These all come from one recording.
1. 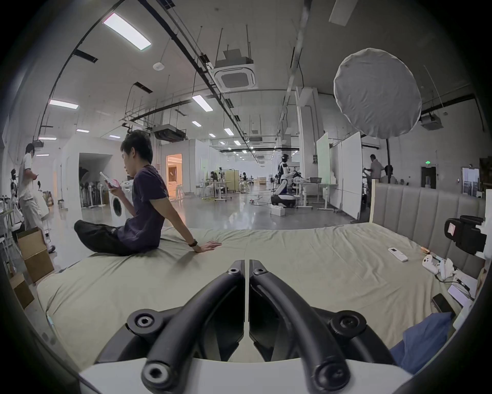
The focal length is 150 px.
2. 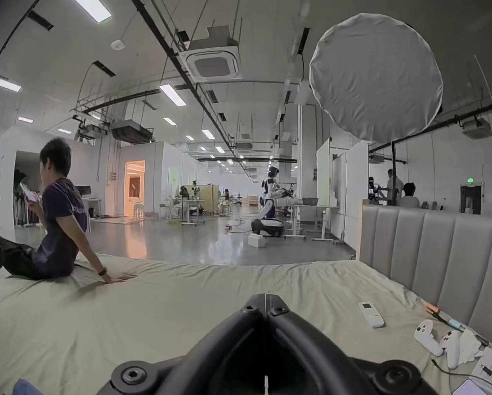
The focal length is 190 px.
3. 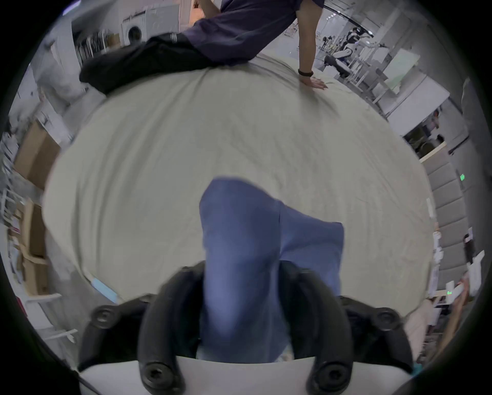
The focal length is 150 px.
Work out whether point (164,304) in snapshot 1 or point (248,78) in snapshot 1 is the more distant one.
Point (248,78) in snapshot 1
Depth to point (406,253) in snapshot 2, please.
0.59 metres
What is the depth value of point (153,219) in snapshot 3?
0.20 metres
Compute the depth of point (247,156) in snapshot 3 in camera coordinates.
0.27 metres
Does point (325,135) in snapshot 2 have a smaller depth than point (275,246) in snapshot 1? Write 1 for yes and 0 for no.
0
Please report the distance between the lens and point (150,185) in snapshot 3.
0.21 metres
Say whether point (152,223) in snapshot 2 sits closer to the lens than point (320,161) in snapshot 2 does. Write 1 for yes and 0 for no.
0
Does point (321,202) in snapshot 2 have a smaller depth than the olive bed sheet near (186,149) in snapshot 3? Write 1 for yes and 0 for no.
0
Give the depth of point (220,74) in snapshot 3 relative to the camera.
0.37 metres
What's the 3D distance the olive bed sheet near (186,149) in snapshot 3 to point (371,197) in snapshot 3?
0.47 metres
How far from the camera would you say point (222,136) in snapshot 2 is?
7.92 metres
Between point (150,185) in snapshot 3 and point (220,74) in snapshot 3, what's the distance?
0.43 metres
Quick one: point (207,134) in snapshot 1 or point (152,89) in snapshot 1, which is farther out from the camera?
Point (207,134) in snapshot 1
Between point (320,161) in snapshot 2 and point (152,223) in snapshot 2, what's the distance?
5.25 metres
